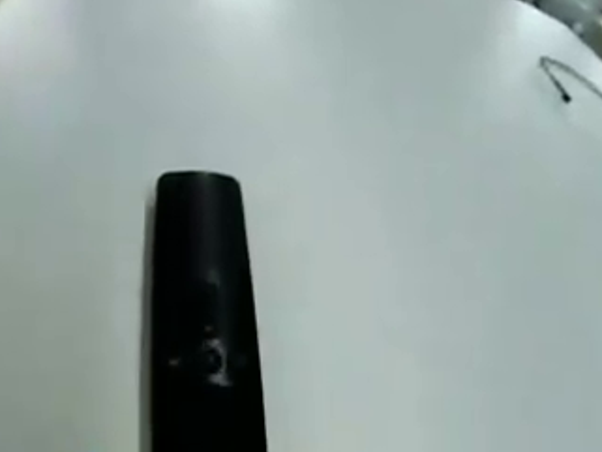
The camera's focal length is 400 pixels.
Input: depth from camera for point (x=102, y=368)
Roughly is fine.
Output: ~0.12 m
Input: the depth at point (x=507, y=316)? Roughly is fine.
Output: ~0.18 m
Input: How far away from the viewer does the white worktop at pixel (x=449, y=271) sit? Roughly is fine.
Output: ~0.18 m
Input: Can you tell how far the black remote control at pixel (x=207, y=364) is from the camera? Roughly is fine.
Output: ~0.11 m
Input: Compute the depth difference, point (x=529, y=205) minus point (x=484, y=244). Roughly is fine.
Output: ~0.03 m
Input: How much farther from the viewer is the desk at pixel (x=430, y=214) than point (x=233, y=233)? Roughly is fine.
Output: ~0.06 m
